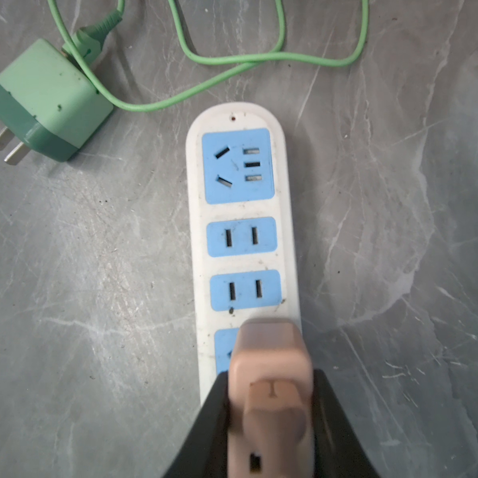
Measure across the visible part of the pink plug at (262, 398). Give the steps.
True span ≈ 2.4 cm
Edges: (228, 398), (311, 398)
Span in the image = 311 − 228 = 83 px
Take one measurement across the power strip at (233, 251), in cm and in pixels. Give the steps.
True span ≈ 5.0 cm
Edges: (192, 254), (294, 247)
Span in the image = √((294 − 192)² + (254 − 247)²) = 102 px
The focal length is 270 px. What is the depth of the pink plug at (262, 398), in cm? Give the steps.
Distance from the camera = focal length × true span ÷ span in the image = 270 × 2.4 ÷ 83 = 7.8 cm
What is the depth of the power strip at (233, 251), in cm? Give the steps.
Distance from the camera = focal length × true span ÷ span in the image = 270 × 5.0 ÷ 102 = 13.2 cm
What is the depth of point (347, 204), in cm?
16.2
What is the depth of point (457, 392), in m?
0.156
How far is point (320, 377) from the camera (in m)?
0.085
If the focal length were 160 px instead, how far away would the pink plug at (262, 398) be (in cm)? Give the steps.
Distance from the camera = focal length × true span ÷ span in the image = 160 × 2.4 ÷ 83 = 4.6 cm
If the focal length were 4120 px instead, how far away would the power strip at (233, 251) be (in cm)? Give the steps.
Distance from the camera = focal length × true span ÷ span in the image = 4120 × 5.0 ÷ 102 = 202.0 cm
